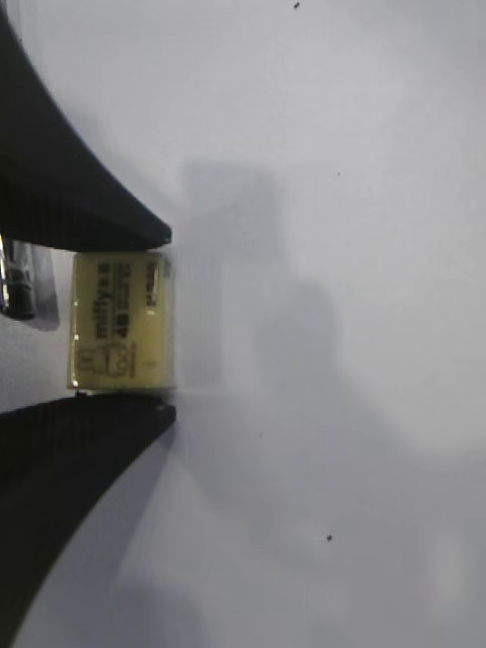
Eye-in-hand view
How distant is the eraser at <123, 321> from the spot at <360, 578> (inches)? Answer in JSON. {"result_in": 3.1}
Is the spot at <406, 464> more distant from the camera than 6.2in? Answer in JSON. {"result": false}
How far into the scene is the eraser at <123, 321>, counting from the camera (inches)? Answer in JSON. {"result_in": 4.5}
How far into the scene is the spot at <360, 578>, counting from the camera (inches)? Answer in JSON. {"result_in": 4.5}
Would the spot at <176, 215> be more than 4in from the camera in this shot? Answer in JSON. {"result": true}
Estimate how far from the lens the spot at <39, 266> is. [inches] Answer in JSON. {"result_in": 5.0}
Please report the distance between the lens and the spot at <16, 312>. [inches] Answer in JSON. {"result_in": 4.8}
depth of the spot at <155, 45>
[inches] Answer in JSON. {"result_in": 5.4}
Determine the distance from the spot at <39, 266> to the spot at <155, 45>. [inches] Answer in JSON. {"result_in": 2.7}
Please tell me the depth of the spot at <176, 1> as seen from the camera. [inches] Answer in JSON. {"result_in": 5.4}
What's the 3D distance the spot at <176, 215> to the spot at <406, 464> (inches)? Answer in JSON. {"result_in": 3.3}
